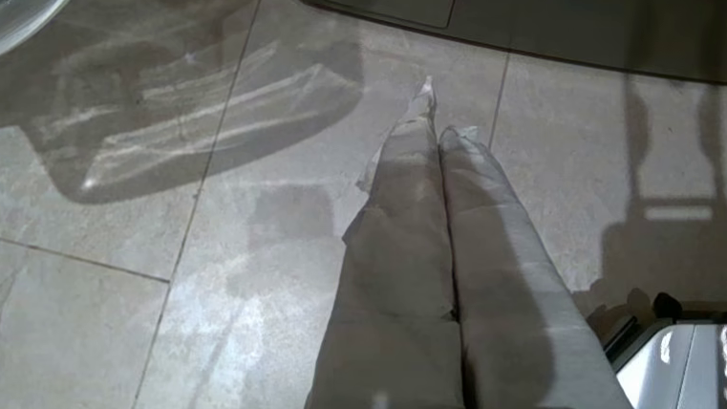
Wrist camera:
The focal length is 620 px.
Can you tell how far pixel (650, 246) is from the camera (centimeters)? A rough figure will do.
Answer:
74 centimeters.
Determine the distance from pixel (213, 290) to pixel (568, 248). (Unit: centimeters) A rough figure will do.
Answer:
It comes to 42 centimeters.
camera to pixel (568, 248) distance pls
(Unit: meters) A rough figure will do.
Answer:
The camera is 0.74 meters from pixel (568, 248).
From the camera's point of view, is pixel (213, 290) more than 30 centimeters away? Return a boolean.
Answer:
true
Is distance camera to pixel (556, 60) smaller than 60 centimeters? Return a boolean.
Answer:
false
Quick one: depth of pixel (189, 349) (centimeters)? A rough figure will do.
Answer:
Its depth is about 72 centimeters.
